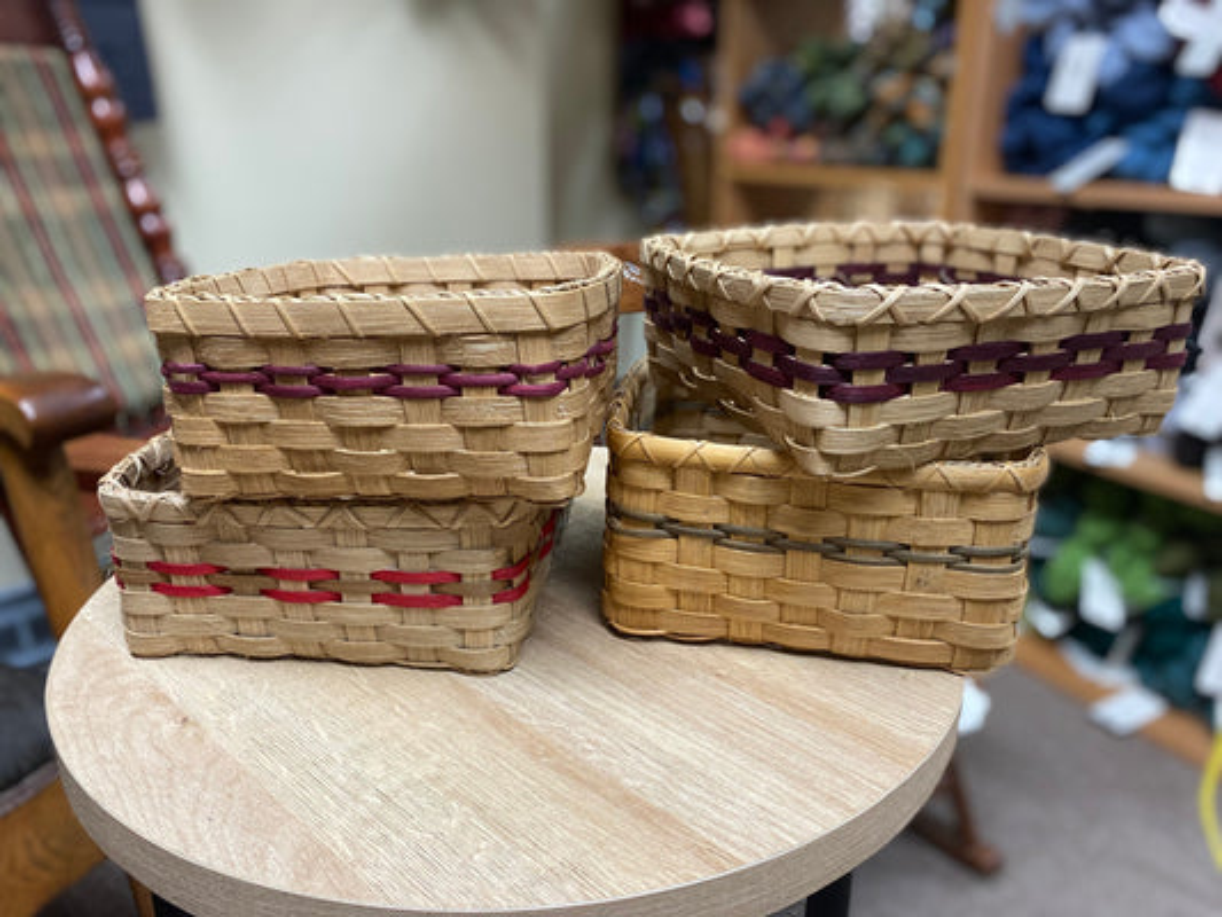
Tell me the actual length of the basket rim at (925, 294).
308 mm
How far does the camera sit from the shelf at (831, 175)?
1911 mm
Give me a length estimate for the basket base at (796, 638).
248 mm
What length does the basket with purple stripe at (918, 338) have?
308 mm
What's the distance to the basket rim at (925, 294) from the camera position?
698 mm
